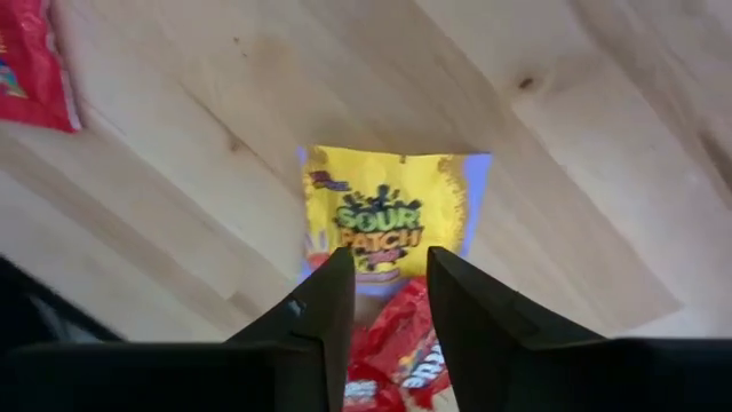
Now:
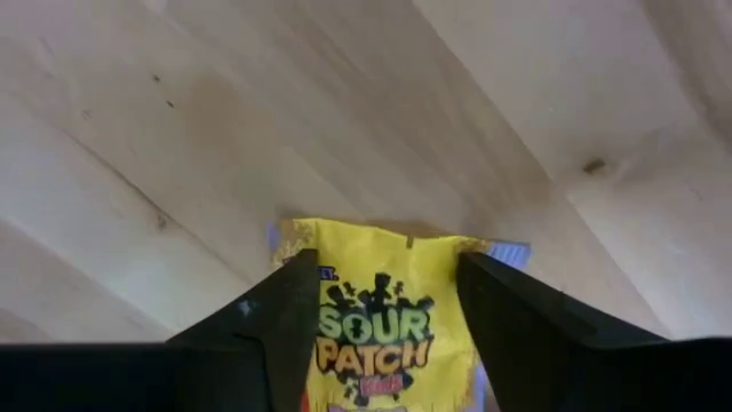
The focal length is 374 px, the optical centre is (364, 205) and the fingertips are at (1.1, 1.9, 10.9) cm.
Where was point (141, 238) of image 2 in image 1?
[220, 159]
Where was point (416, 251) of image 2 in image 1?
[409, 165]
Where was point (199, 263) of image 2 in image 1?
[258, 176]
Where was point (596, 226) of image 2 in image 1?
[536, 131]
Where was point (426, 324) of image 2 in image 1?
[416, 218]
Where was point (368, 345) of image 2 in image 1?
[374, 232]
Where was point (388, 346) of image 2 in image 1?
[389, 232]
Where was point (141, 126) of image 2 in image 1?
[225, 73]
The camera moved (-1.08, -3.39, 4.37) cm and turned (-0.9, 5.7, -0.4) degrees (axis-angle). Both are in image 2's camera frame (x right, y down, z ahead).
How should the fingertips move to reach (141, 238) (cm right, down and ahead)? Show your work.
In image 1: (220, 159)
Lens distortion: small
Corrected for the turn = (220, 159) rotated by (0.9, -5.7, 0.4) degrees = (175, 150)
Disparity in y = 150 - 238 = -88 px
Pixels from centre = 150 - 205 = -55 px
Depth = (focal length * move down - pixels from centre * move ahead) / disparity = (374 * (-3.39) - (-55) * 4.37) / (-88) = (-1267.86 - (-240.35)) / (-88) = -1027.51 / (-88) = 11.7 cm
Right of the camera = (x - centre x) * depth / focal length = (141 - 364) * 11.7 / 374 = -7.0 cm
Down from the camera = (y - centre y) * depth / focal length = (238 - 205) * 11.7 / 374 = 1.0 cm
From the fingertips = (right, down, depth) - fingertips = (-7.0, 1.0, 11.7) - (1.1, 1.9, 10.9) = (-8.1, -0.9, 0.8) cm
Is that point where the fingertips would close? no
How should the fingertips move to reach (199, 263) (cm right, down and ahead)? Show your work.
In image 1: (258, 176)
Lens distortion: small
Corrected for the turn = (258, 176) rotated by (0.9, -5.7, 0.4) degrees = (217, 168)
Disparity in y = 168 - 263 = -95 px
Pixels from centre = 168 - 205 = -37 px
Depth = (focal length * move down - pixels from centre * move ahead) / disparity = (374 * (-3.39) - (-37) * 4.37) / (-95) = (-1267.86 - (-161.69)) / (-95) = -1106.17 / (-95) = 11.6 cm
Right of the camera = (x - centre x) * depth / focal length = (199 - 364) * 11.6 / 374 = -5.1 cm
Down from the camera = (y - centre y) * depth / focal length = (263 - 205) * 11.6 / 374 = 1.8 cm
From the fingertips = (right, down, depth) - fingertips = (-5.1, 1.8, 11.6) - (1.1, 1.9, 10.9) = (-6.2, -0.1, 0.7) cm
Is that point where the fingertips would close? no
